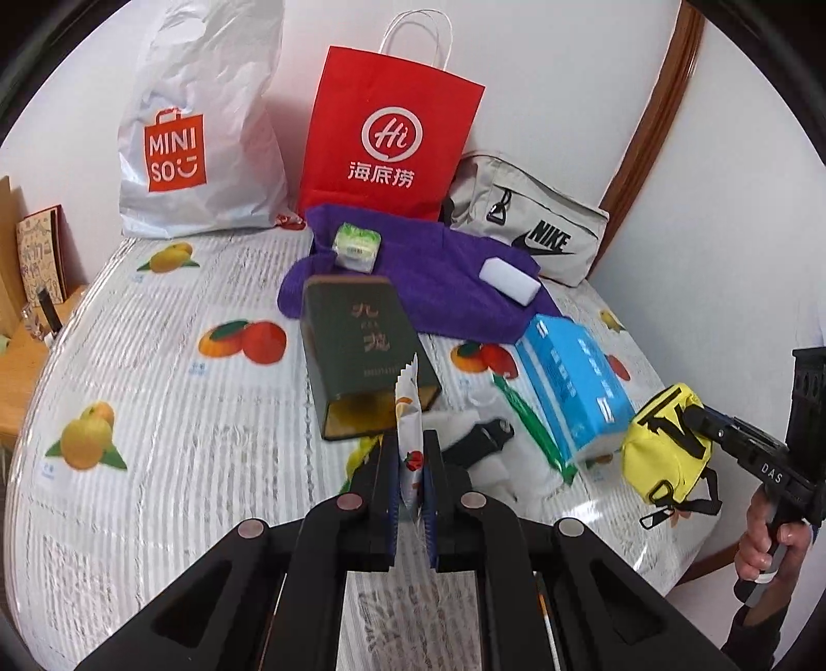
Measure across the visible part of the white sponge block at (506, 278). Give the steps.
Real size ≈ 8.6 cm
Opposite edges: (482, 264), (535, 296)
Apparent size = √((535 − 482)² + (296 − 264)²) = 62 px
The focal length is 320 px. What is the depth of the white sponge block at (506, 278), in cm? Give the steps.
Distance from the camera = focal length × real size ÷ apparent size = 320 × 8.6 ÷ 62 = 44.4 cm
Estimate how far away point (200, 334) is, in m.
0.247
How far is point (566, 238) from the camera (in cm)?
50.3
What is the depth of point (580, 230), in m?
0.510
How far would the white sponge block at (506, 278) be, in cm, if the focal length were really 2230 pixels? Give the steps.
Distance from the camera = focal length × real size ÷ apparent size = 2230 × 8.6 ÷ 62 = 309.3 cm
